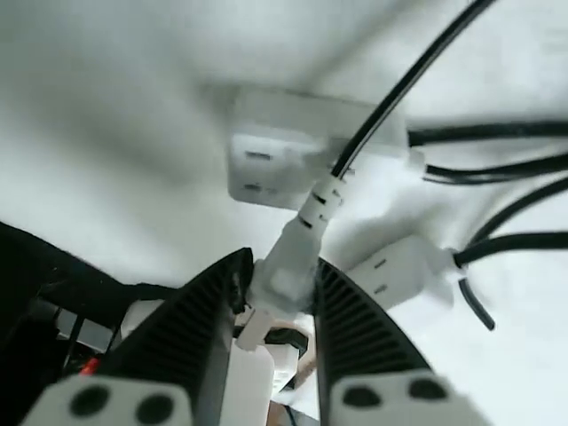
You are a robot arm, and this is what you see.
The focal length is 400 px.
Input: how far away is the white two-prong plug @ column 292, row 262 from the camera in this shot
Report lengths in mm. Tell me briefly.
Output: About 111 millimetres.
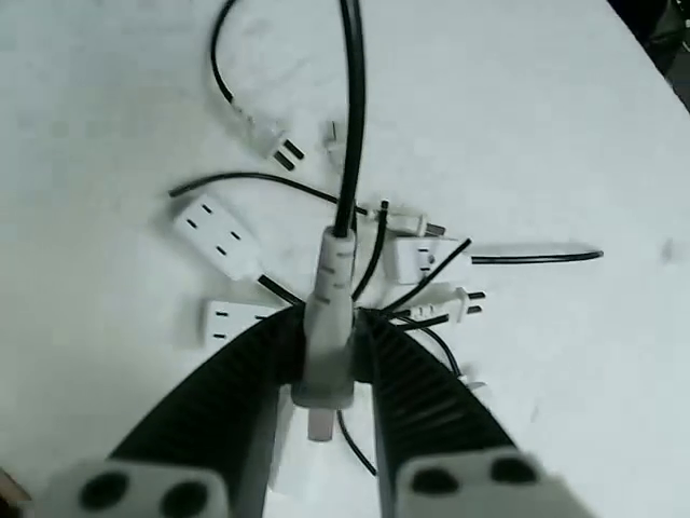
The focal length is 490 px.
Input: how far away is the white two-prong plug @ column 325, row 357 from the camera in this shot
Report lengths in mm. Tell me briefly.
Output: About 125 millimetres.
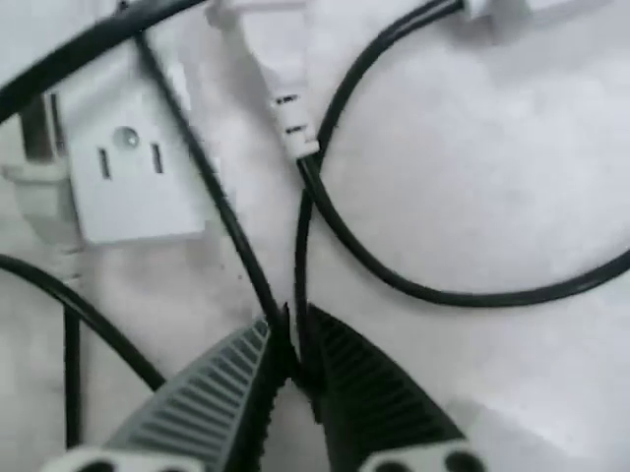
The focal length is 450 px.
Input: how far away is the white plug @ column 281, row 88 from the camera in this shot
Report lengths in mm. Tell me briefly.
Output: About 95 millimetres.
